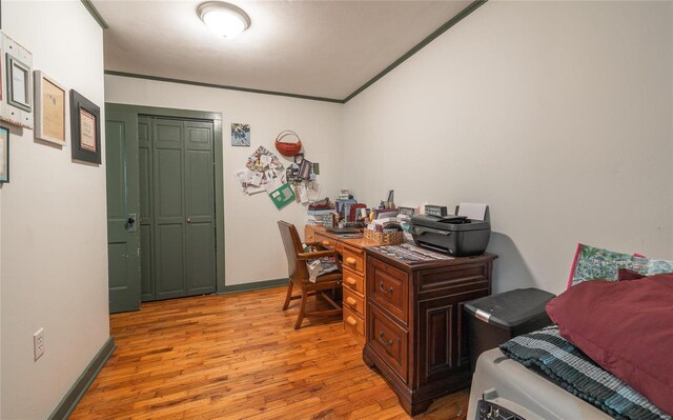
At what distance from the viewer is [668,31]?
43.8 inches

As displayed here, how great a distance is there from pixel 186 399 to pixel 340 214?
2324mm

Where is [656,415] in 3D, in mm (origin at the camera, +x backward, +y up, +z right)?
(-679, -501, 782)

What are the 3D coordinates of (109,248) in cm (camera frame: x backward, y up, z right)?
(-282, -40, -230)

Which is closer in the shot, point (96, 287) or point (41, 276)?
point (41, 276)

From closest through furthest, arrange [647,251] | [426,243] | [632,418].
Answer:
[632,418] < [647,251] < [426,243]

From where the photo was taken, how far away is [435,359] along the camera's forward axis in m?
1.58

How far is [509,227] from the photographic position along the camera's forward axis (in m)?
1.75

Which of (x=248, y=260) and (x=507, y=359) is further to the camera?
(x=248, y=260)

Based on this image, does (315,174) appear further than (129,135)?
Yes

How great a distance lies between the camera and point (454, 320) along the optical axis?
1.62 m

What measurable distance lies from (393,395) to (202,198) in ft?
9.30

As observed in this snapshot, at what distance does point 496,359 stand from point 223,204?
3130 millimetres

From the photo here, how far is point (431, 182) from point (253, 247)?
2304 millimetres

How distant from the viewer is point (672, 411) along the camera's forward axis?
25.9 inches

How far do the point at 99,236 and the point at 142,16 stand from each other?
5.35ft

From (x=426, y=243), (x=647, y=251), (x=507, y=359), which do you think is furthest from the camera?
(x=426, y=243)

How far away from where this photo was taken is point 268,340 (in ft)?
7.55

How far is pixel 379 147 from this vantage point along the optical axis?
10.1 ft

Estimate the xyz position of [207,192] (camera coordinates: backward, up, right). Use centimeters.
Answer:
(-333, 21, -154)

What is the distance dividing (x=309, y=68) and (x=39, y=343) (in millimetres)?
2868

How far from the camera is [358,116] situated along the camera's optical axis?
349cm

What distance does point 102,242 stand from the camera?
2051 millimetres
